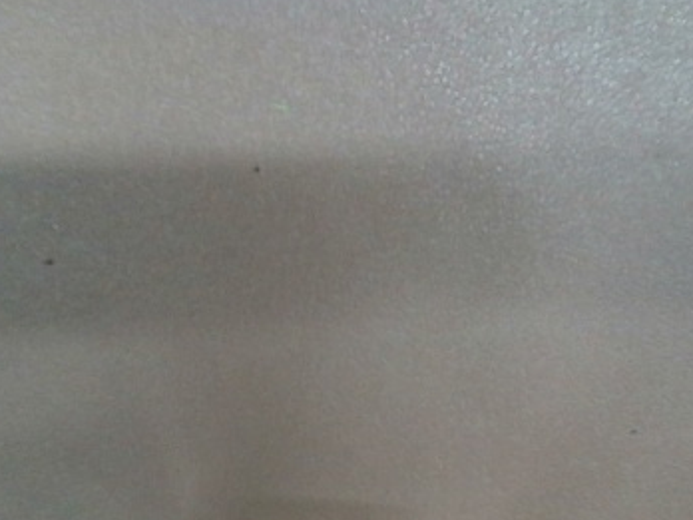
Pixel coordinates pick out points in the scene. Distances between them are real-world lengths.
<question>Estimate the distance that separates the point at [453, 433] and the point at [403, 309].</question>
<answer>The estimated distance from the point at [403, 309] to the point at [453, 433] is 2.6 centimeters.</answer>
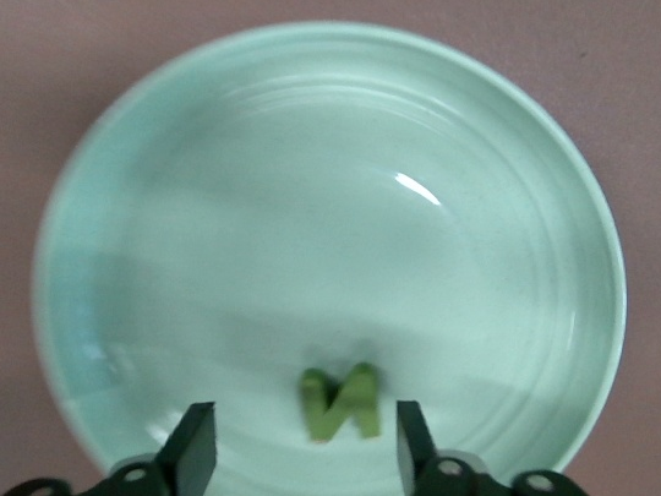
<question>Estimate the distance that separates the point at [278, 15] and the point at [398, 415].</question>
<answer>The estimated distance from the point at [398, 415] to the point at [278, 15] is 13.5 centimeters.</answer>
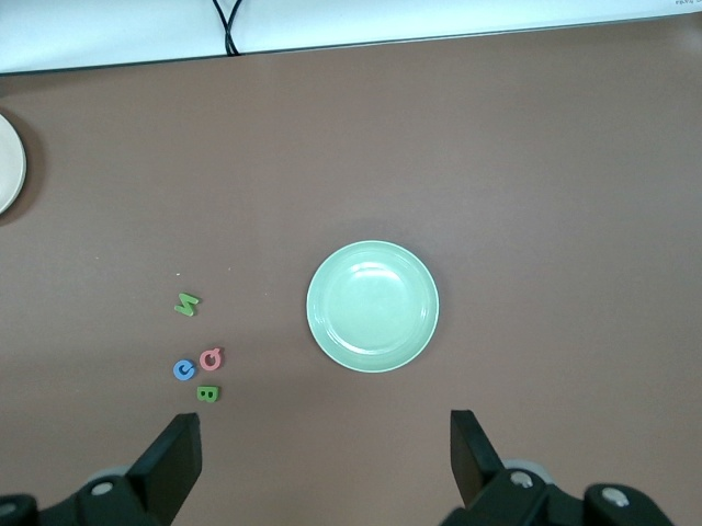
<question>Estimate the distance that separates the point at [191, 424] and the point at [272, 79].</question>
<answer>The estimated distance from the point at [272, 79] to the point at [191, 424] is 63.8 centimeters.</answer>
